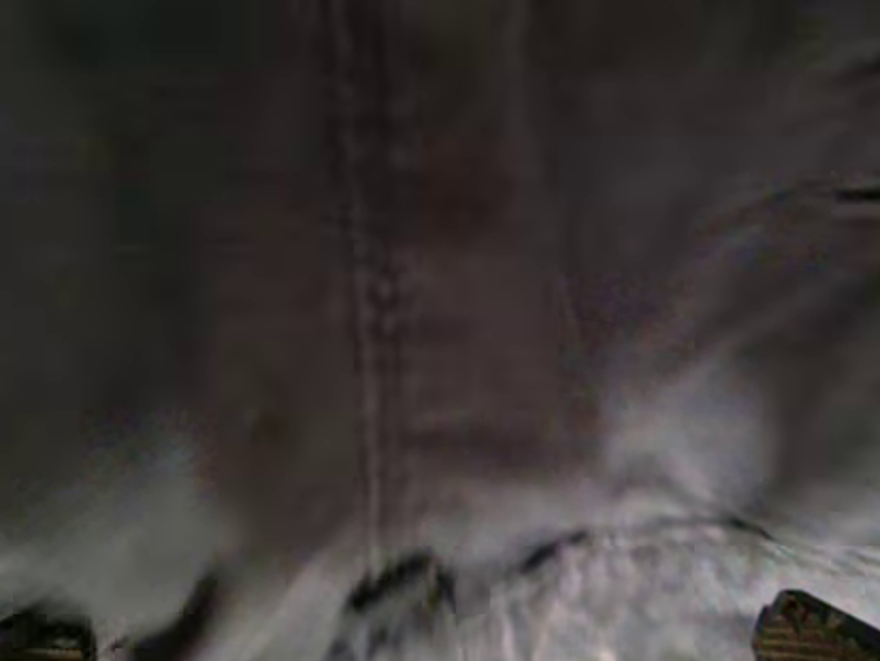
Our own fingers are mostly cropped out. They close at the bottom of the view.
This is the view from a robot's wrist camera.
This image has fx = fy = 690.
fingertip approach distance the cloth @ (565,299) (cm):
2
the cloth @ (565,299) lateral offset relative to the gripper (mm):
right 20
